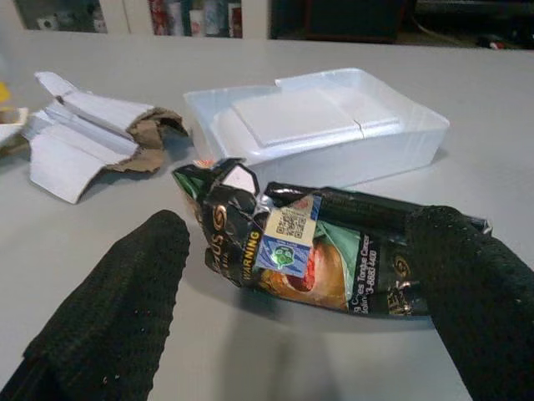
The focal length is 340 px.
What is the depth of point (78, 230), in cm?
18.0
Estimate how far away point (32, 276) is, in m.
0.155
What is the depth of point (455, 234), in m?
0.078
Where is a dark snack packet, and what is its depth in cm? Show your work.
Position in the image: (321, 246)
Edges: (285, 298), (314, 188)
Span in the image = √((314 - 285)² + (298 - 188)²) = 114 px
Real span ≈ 4.7 cm
Depth = focal length × real span / span in the image = 340 × 4.7 / 114 = 14.0 cm
